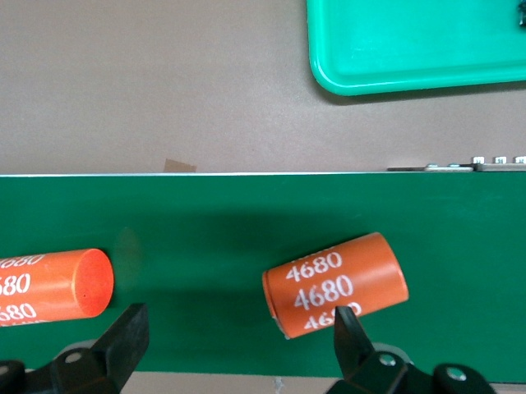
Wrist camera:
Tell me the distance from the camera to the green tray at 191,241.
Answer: 23 cm.
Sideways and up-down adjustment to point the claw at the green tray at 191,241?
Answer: 4 cm left / 2 cm up.
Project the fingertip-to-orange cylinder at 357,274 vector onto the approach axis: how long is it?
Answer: 3 cm.
